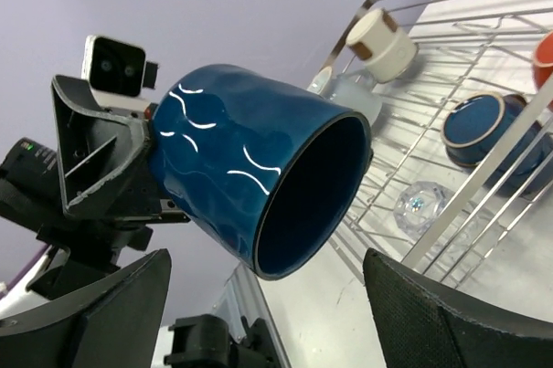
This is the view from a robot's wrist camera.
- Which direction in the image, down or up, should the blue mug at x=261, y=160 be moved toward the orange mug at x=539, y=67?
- up
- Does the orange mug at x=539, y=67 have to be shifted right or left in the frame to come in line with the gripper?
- left
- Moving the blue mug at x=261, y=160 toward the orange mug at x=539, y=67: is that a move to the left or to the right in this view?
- right
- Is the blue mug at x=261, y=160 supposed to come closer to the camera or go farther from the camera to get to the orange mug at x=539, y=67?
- farther
